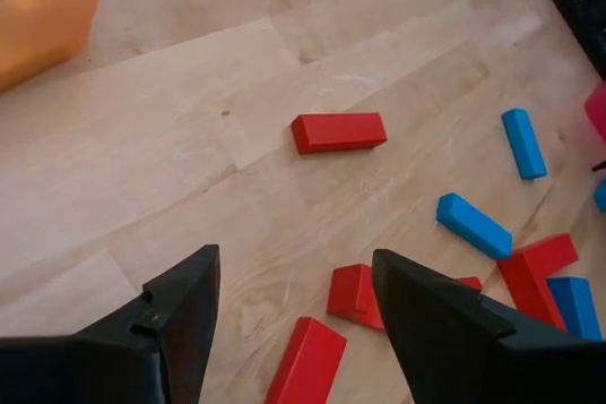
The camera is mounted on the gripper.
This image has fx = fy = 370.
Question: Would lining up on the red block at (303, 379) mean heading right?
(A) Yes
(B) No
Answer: A

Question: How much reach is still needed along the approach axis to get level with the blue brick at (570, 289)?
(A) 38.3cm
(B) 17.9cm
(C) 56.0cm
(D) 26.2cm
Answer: B

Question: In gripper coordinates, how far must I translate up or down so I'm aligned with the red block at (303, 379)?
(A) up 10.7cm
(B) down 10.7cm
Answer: B

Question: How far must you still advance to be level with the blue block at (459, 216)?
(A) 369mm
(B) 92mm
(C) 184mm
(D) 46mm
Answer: C

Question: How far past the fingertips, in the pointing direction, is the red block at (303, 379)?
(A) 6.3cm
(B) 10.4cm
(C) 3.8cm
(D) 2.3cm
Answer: A

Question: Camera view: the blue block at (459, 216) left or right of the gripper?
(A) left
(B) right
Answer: B

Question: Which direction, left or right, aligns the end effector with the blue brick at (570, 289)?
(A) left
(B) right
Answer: B

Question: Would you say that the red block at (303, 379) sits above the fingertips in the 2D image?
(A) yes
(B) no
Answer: B

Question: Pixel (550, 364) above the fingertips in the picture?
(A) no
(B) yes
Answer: A

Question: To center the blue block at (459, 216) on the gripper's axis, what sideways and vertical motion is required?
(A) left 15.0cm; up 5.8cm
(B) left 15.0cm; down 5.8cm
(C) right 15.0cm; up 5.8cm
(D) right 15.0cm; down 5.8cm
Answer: D

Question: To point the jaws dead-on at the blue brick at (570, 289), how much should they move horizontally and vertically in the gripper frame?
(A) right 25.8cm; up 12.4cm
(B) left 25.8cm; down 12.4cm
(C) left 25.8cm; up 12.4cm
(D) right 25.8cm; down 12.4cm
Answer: D

